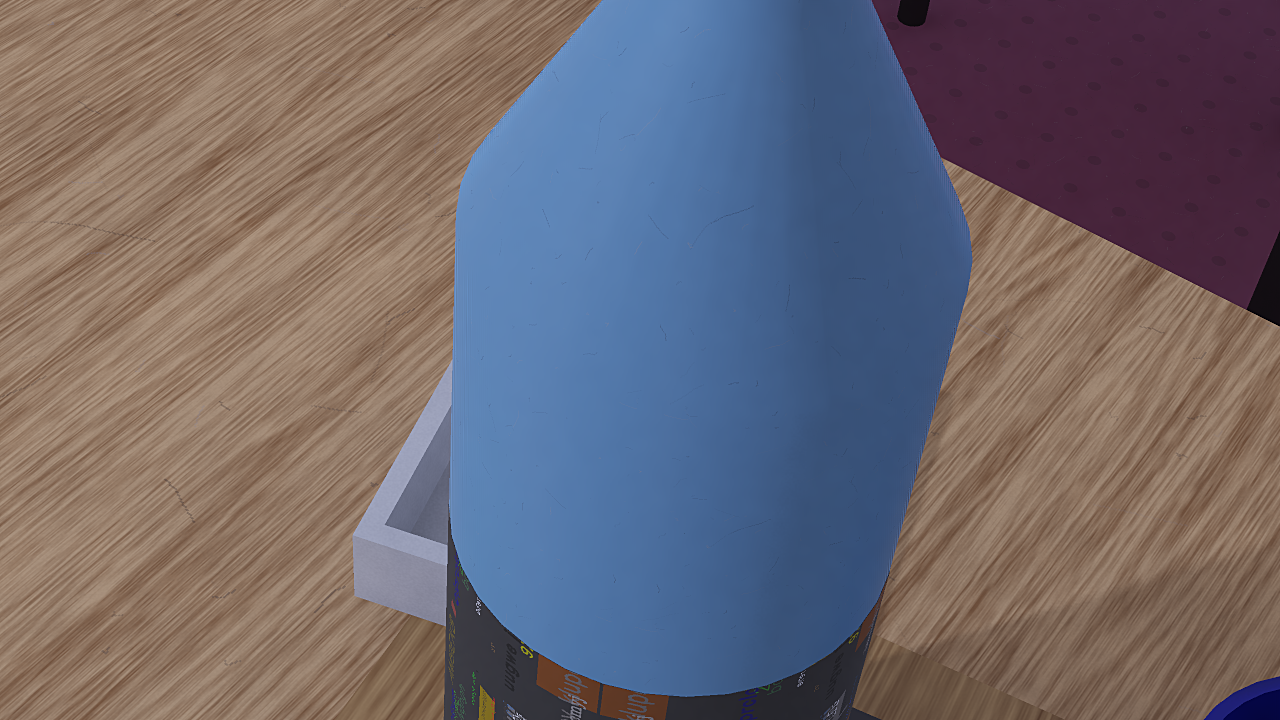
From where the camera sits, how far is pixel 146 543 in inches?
22.95

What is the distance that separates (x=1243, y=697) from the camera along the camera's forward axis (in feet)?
1.45

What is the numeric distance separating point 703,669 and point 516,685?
42 mm

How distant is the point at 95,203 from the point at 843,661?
37.1 cm

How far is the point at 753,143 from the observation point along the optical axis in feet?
1.01

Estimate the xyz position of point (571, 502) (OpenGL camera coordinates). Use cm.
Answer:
(-1.1, -2.4, -34.5)

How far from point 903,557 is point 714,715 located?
228 mm

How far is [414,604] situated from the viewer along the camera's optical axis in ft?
1.87

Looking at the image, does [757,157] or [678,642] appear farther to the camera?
[678,642]

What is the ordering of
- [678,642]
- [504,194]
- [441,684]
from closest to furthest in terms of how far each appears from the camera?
[504,194] < [678,642] < [441,684]

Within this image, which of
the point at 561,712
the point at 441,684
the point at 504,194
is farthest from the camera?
the point at 441,684

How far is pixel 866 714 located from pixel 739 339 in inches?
9.84

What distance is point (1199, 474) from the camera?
2.079 feet

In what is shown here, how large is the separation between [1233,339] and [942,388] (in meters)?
0.10

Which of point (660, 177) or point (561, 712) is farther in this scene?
point (561, 712)

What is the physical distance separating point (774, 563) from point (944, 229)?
64 millimetres

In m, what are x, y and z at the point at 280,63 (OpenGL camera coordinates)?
(-0.128, 0.105, -0.732)

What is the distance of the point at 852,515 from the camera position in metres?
0.35

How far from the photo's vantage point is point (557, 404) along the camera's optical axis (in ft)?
1.09

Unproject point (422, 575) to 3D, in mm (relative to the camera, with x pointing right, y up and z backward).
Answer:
(-59, -58, -558)

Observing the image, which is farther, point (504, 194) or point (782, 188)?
point (504, 194)

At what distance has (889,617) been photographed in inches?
23.10

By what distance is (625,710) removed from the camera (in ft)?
1.25
